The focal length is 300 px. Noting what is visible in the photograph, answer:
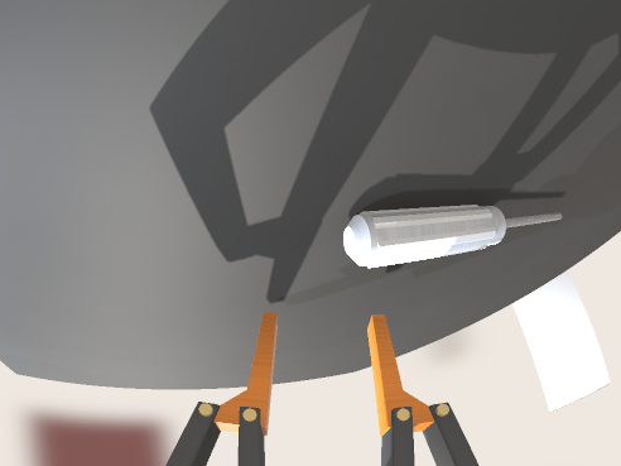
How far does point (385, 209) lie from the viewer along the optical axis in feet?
0.285

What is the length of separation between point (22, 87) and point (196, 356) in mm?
208

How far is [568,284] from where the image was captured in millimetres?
882

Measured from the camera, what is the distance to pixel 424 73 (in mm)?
50

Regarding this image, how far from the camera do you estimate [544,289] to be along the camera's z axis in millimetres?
958

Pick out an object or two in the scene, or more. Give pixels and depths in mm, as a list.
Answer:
- screwdriver (427, 233): 81 mm

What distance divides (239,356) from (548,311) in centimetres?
124.4

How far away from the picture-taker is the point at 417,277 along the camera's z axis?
149 millimetres

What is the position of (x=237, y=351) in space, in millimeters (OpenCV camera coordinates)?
(-52, 86, 205)

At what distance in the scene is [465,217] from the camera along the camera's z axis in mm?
86

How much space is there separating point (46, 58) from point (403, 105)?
65 mm

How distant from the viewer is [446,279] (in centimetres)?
16.9

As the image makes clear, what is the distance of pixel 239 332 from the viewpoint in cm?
16.2

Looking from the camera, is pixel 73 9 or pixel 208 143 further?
pixel 208 143

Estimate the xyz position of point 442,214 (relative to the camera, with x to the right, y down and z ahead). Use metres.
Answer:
(0.039, -0.005, 0.085)

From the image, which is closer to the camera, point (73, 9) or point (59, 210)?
point (73, 9)

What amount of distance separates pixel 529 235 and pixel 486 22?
15.1 centimetres

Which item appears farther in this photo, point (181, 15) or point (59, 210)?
point (59, 210)
